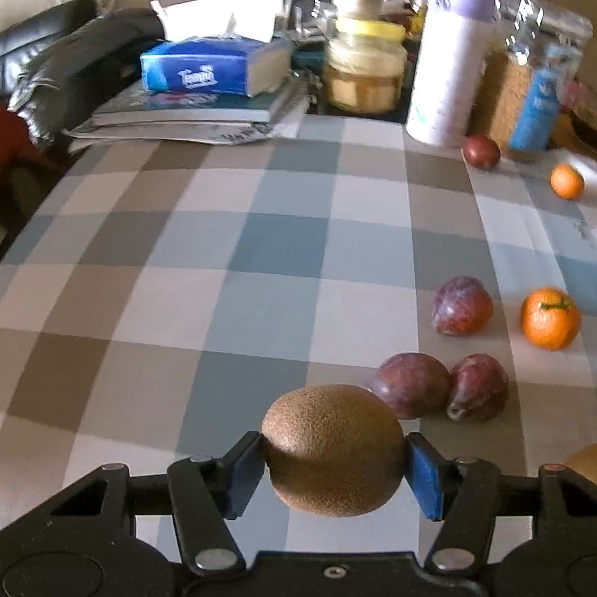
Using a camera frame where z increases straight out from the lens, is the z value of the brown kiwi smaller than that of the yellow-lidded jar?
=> yes
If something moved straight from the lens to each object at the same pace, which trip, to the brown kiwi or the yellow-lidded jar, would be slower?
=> the yellow-lidded jar
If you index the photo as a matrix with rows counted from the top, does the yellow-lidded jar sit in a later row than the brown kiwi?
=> no
